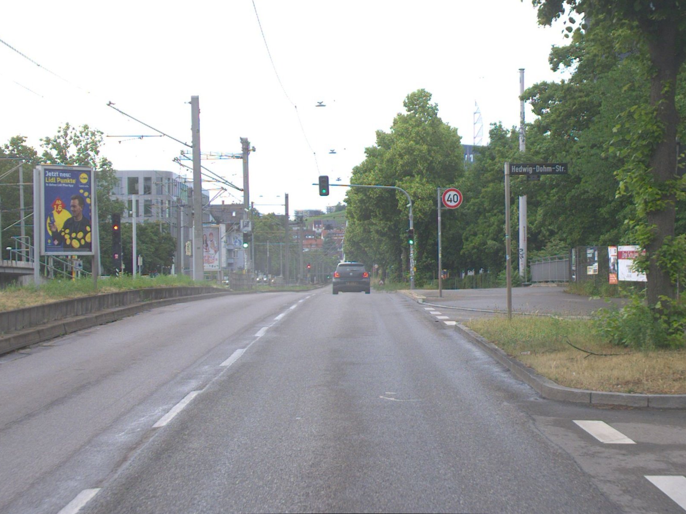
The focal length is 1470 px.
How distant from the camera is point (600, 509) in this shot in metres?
8.10

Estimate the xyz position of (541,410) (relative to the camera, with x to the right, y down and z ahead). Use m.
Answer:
(1.72, 1.33, 12.72)

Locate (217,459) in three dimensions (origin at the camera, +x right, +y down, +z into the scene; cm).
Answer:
(-85, 137, 1000)

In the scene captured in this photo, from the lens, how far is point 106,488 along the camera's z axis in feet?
29.1

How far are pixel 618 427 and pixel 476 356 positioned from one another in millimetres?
7373

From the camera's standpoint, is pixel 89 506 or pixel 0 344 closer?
pixel 89 506

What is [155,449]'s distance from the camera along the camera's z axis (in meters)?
10.4

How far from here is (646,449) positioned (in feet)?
34.1

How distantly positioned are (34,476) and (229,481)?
1.32 metres

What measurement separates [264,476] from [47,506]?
1.61 m

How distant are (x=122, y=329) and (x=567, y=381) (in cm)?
1300

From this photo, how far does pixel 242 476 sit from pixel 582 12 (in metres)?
9.23

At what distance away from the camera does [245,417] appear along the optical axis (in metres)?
12.4

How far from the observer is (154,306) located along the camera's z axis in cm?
3388

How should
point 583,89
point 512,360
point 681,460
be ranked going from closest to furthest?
point 681,460 → point 512,360 → point 583,89

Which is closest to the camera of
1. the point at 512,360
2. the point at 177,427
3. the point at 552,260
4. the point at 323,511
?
the point at 323,511

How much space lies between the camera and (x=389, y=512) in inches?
319

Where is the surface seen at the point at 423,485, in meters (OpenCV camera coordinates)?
(0.48, 1.36, 8.77)

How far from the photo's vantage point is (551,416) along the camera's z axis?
40.7ft

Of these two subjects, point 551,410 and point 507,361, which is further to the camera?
point 507,361

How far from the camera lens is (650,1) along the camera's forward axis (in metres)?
16.5

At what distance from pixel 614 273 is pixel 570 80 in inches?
282

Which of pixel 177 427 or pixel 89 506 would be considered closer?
pixel 89 506
